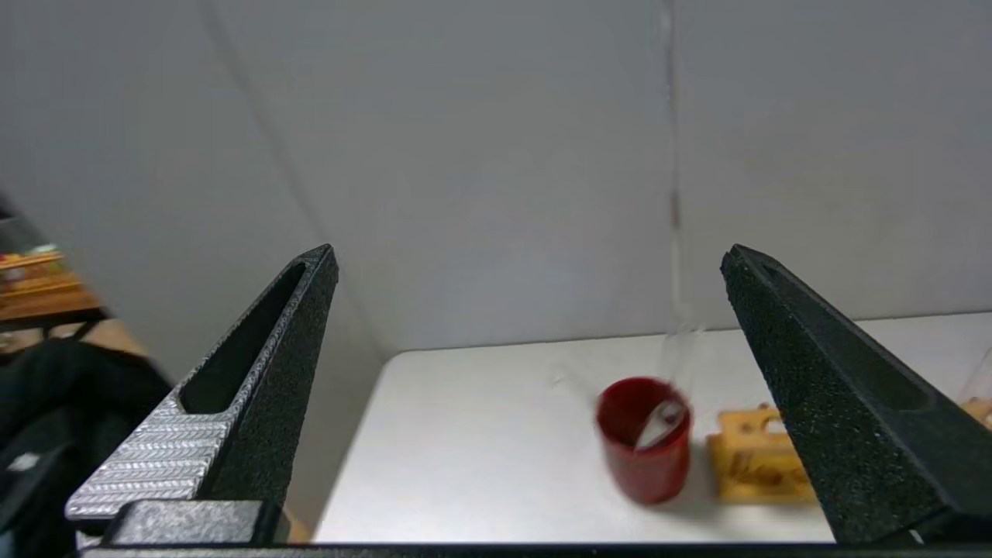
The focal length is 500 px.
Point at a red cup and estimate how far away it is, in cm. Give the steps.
Location: (649, 470)
Opposite edges: (644, 377), (644, 503)
Apparent size = 503 - 377 = 126 px
Physical size ≈ 11.1 cm
Distance from the camera = focal length * physical size / apparent size = 500 * 11.1 / 126 = 44.0 cm
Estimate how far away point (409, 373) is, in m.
0.683
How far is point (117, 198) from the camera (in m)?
0.623
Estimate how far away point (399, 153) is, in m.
0.520
